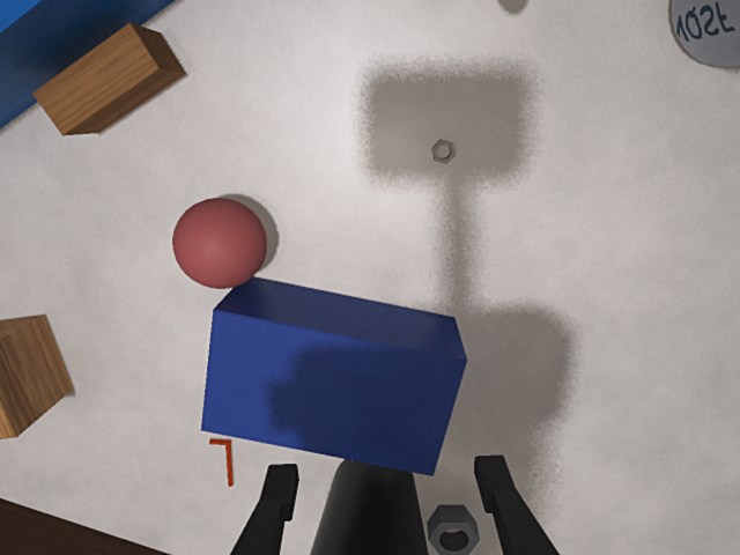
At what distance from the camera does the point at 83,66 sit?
7.81 inches

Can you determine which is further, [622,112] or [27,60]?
[622,112]

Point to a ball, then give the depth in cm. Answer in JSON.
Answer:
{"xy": [220, 243], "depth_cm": 20.6}

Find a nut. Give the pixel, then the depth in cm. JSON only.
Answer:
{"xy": [449, 156], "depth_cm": 22.4}

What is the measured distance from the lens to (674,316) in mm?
249

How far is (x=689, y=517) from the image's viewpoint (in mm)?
287

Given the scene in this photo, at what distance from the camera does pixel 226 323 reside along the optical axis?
8.20 inches

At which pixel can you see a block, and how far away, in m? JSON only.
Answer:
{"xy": [109, 81], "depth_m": 0.200}

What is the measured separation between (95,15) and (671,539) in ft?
1.30

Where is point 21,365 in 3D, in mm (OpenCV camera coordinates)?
(-173, 44, 245)

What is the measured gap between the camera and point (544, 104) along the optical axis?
0.22 meters

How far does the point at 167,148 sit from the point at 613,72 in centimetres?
20.5

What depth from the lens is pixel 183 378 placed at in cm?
27.4

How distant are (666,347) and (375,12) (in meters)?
0.22

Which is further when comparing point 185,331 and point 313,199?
point 185,331

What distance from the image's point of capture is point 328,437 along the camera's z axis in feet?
0.73

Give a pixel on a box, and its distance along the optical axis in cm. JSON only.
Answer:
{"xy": [332, 375], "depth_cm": 21.4}

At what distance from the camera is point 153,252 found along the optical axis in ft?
0.82

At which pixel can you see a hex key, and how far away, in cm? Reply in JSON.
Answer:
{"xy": [228, 457], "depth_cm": 28.6}

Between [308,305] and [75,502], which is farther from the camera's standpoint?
[75,502]

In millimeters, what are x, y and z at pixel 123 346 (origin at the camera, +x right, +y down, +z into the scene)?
(-135, 38, 269)

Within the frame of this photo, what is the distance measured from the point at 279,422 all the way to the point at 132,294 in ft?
0.35
